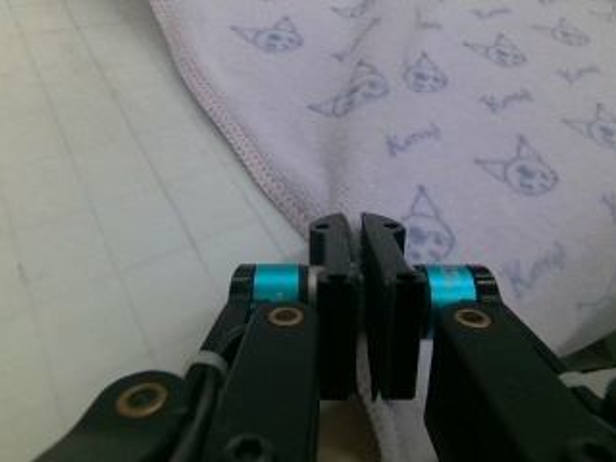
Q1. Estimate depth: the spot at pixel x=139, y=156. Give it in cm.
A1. 13.3 cm

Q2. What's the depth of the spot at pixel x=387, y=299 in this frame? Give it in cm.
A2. 7.6 cm

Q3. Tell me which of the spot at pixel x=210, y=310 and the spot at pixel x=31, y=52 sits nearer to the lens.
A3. The spot at pixel x=210, y=310

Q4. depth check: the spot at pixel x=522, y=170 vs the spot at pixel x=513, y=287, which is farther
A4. The spot at pixel x=522, y=170

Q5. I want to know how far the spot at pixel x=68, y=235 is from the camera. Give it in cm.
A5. 11.2 cm

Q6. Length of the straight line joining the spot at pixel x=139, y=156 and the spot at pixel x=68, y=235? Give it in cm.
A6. 3.4 cm

